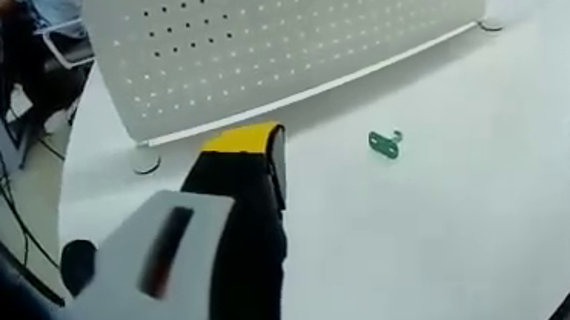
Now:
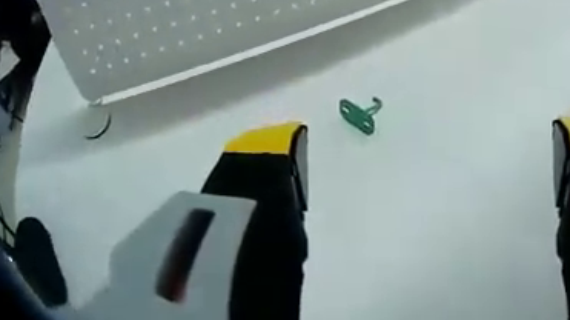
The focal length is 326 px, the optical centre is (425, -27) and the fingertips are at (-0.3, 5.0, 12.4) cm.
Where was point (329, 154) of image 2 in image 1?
[359, 180]
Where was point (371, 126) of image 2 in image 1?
[395, 153]
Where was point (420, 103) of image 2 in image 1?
[435, 134]
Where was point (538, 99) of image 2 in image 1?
[542, 126]
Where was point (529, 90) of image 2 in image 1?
[535, 118]
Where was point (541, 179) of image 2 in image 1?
[555, 195]
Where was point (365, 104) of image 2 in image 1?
[390, 136]
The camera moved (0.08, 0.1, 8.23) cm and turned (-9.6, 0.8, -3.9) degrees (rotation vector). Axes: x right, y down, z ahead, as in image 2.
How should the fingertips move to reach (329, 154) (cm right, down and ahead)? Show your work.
Match in image 1: (359, 180)
Lens distortion: too large to triangulate
Estimated depth ≈ 24.5 cm
Right of the camera ≈ -8.4 cm
Down from the camera ≈ 15.9 cm
From the fingertips = (right, down, depth) − fingertips = (-8.4, 15.9, 24.5) − (-0.3, 5.0, 12.4) = (-8.1, 10.9, 12.1) cm
Between the fingers? no
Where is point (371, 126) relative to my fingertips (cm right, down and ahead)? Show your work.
Match in image 1: (395, 153)
Lens distortion: too large to triangulate
Estimated depth ≈ 26.6 cm
Right of the camera ≈ -4.8 cm
Down from the camera ≈ 13.7 cm
From the fingertips = (right, down, depth) − fingertips = (-4.8, 13.7, 26.6) − (-0.3, 5.0, 12.4) = (-4.5, 8.7, 14.2) cm
Between the fingers? no
